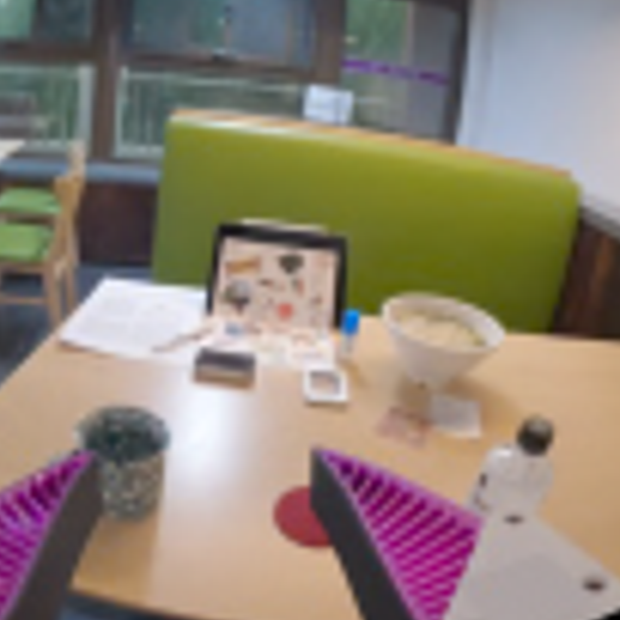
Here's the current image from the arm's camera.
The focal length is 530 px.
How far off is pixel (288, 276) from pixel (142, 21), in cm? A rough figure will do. ~245 centimeters
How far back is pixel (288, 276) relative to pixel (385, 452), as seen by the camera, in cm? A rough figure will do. Pixel (288, 276) is farther by 32 centimeters.
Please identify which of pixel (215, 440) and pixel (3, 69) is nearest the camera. Pixel (215, 440) sits closer.
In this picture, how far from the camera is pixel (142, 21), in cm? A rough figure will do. It's 262 centimeters away.
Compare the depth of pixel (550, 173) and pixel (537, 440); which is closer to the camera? Pixel (537, 440) is closer.
